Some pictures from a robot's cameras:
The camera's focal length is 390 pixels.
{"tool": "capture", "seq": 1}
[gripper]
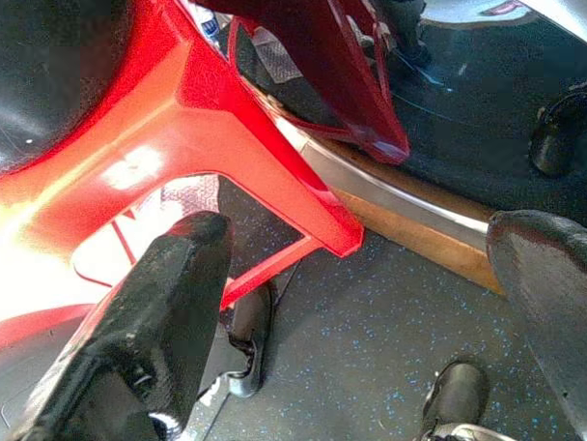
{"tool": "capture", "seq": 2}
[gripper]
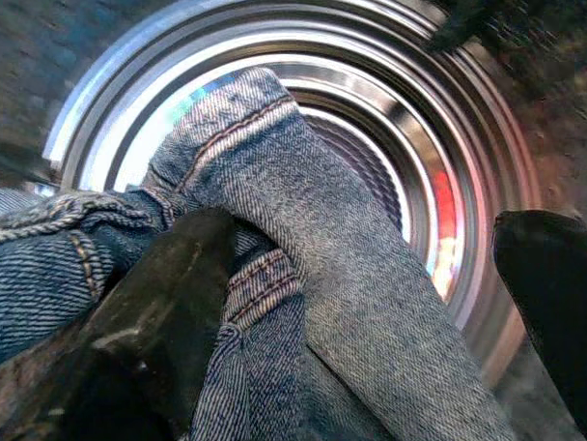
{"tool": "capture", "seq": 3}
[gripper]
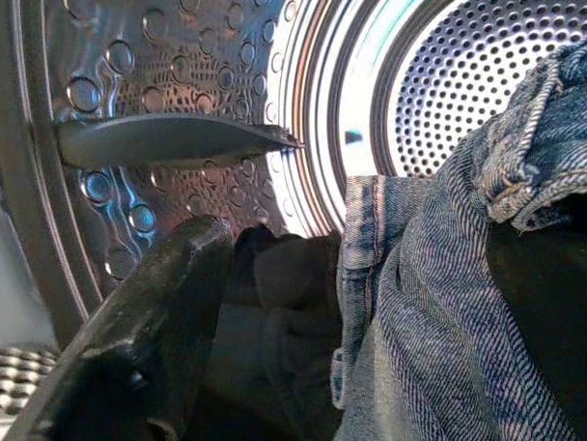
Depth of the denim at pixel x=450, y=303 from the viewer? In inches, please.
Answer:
approx. 3.7 in
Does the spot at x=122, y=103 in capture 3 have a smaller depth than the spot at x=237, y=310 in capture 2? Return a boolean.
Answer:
false
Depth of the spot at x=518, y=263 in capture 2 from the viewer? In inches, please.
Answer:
approx. 3.4 in
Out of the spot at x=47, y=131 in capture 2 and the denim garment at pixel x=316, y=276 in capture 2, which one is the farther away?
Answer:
the spot at x=47, y=131 in capture 2
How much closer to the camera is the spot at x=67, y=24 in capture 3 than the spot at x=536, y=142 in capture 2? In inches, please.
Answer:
8.7 in
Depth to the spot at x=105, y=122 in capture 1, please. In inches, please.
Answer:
approx. 10.2 in
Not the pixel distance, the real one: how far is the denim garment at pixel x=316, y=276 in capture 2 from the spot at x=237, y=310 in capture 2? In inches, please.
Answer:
approx. 0.9 in
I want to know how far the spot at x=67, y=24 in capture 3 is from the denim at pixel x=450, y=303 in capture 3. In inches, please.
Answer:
approx. 10.5 in
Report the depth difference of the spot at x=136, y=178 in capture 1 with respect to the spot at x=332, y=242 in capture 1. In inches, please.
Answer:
approx. -11.3 in
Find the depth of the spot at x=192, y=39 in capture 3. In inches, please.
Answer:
approx. 14.6 in
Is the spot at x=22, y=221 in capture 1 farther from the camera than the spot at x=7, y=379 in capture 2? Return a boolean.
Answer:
true
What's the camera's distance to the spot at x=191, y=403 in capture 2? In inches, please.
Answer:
approx. 2.7 in
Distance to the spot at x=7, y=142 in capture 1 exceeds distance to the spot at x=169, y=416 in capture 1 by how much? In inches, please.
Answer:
approx. 6.6 in
